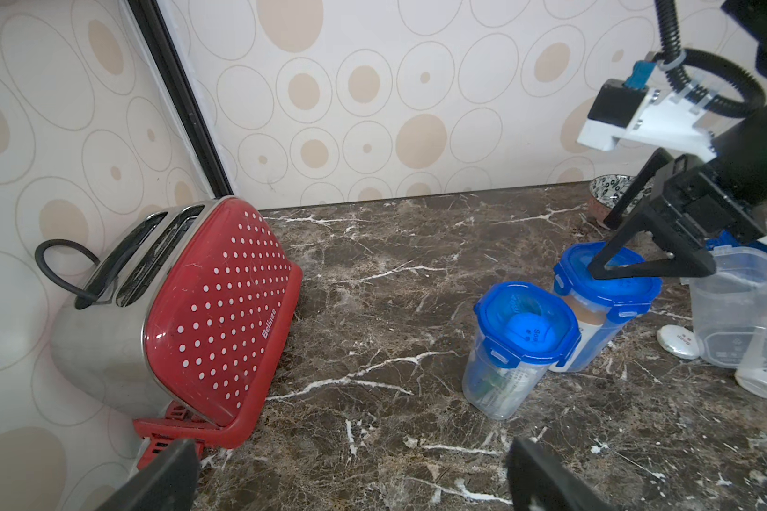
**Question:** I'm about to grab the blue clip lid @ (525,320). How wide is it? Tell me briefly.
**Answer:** Roughly 8.6 centimeters.

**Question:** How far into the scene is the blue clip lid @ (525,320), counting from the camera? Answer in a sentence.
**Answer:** The blue clip lid @ (525,320) sits about 29.1 centimeters away.

